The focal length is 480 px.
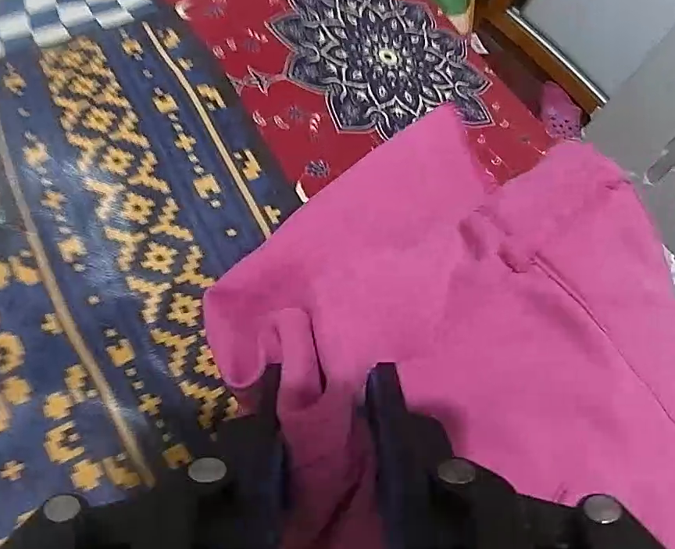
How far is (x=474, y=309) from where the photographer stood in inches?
5.31

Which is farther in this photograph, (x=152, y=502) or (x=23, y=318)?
(x=23, y=318)

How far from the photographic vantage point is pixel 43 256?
12.8 centimetres

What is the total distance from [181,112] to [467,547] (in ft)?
0.510

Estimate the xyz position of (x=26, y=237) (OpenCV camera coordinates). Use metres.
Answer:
(-0.097, -0.011, 0.127)

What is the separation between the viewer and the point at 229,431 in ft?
0.303

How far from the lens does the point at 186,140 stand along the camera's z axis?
0.506ft

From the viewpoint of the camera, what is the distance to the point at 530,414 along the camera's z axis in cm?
12.1

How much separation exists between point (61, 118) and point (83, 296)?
6.3 centimetres

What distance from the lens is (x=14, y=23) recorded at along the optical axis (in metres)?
0.149

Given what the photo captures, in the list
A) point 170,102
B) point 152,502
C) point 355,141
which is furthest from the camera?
point 355,141

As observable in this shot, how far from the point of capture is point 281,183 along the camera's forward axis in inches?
6.52

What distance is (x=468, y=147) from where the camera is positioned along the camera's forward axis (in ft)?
0.606

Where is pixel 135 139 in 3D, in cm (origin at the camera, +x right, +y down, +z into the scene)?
(-6.7, -4.5, 14.7)

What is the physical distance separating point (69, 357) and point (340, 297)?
0.271ft

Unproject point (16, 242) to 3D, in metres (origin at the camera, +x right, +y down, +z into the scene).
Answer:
(-0.100, -0.009, 0.126)

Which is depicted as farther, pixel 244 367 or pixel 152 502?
pixel 244 367

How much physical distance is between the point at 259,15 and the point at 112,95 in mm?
85

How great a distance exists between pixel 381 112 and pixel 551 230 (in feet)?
0.319

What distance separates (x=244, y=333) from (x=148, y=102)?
0.089 m

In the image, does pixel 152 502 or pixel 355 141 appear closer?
pixel 152 502

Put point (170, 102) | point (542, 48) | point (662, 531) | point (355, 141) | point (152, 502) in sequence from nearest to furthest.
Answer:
point (152, 502) → point (662, 531) → point (170, 102) → point (355, 141) → point (542, 48)

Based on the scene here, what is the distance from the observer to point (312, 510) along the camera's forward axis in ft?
0.365
